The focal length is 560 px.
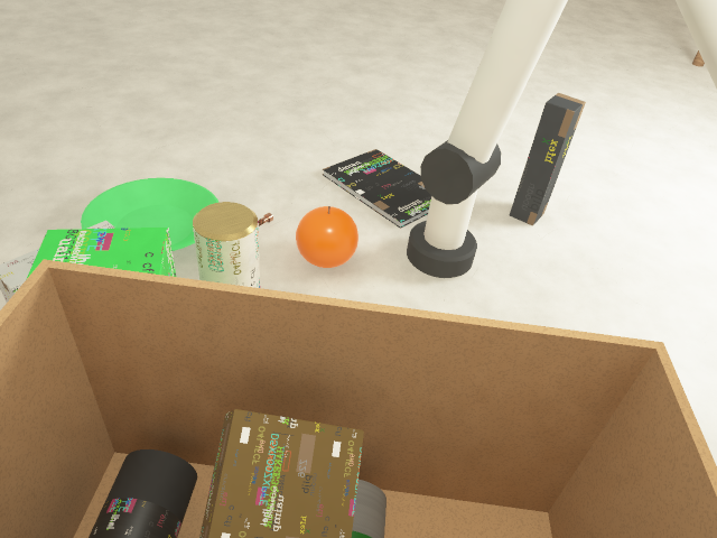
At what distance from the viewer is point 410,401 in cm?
40.6

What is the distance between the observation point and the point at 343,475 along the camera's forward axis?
1.086 ft

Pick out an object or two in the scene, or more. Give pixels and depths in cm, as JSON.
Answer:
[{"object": "book", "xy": [382, 186], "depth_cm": 85.5}, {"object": "can", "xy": [227, 244], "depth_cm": 55.5}, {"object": "box", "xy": [546, 157], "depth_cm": 76.3}, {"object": "plate", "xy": [151, 207], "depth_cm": 77.1}]

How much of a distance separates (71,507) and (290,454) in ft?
0.725

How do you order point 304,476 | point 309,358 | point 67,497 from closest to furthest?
point 304,476, point 309,358, point 67,497

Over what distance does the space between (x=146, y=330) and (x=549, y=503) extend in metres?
0.362

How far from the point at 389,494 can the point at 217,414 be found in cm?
16.8

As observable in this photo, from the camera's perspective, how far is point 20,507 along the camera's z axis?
358 millimetres

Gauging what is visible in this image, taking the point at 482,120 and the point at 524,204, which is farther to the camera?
the point at 524,204

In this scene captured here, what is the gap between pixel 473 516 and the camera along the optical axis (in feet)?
1.574

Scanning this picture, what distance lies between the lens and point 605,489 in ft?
1.275

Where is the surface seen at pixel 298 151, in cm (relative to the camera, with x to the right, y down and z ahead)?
(-10.1, -19.6, 93.3)

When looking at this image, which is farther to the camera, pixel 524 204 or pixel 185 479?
pixel 524 204

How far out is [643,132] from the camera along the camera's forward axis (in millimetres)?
1115

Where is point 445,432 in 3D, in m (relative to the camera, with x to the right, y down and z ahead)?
(0.067, 0.125, 0.426)

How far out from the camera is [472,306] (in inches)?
26.93

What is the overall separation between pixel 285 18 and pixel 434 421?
131.3 centimetres

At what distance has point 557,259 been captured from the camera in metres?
0.772
